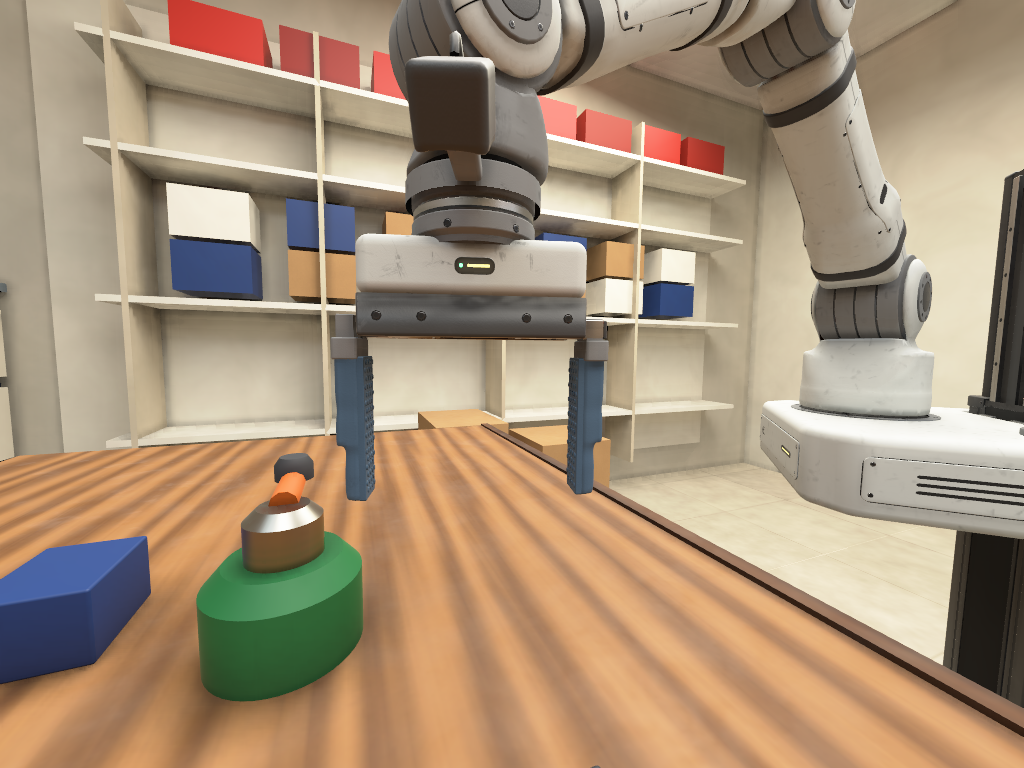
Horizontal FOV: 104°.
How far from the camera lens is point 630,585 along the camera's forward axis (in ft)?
1.130

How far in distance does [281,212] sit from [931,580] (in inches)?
148.31

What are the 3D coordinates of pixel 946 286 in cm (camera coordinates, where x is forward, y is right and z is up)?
(252.1, 272.7, 61.2)

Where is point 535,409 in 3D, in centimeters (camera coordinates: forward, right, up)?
(288.6, 16.9, -18.3)

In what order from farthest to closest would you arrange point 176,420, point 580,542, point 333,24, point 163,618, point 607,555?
point 333,24 → point 176,420 → point 580,542 → point 607,555 → point 163,618

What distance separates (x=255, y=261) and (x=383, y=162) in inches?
37.84

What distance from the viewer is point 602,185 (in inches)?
118.32

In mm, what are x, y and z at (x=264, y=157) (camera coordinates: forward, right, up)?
(2198, -1355, 1240)

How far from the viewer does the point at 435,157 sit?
0.187m

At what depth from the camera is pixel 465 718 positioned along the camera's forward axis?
0.219 meters

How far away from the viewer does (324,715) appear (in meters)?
0.220

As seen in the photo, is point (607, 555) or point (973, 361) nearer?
point (607, 555)

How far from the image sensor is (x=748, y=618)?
30.3 centimetres

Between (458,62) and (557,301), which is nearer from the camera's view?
(458,62)

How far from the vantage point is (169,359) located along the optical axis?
211.3cm

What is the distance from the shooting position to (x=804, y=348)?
130.48 inches

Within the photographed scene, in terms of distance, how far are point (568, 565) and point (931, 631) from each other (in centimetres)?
207.3

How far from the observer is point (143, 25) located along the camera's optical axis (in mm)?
1969

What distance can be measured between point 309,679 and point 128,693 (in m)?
0.101

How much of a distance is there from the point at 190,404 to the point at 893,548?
3877mm

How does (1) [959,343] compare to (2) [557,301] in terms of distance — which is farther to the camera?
(1) [959,343]

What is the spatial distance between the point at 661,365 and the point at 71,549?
11.314 ft

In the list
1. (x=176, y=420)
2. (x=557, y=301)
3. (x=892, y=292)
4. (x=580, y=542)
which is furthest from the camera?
(x=176, y=420)
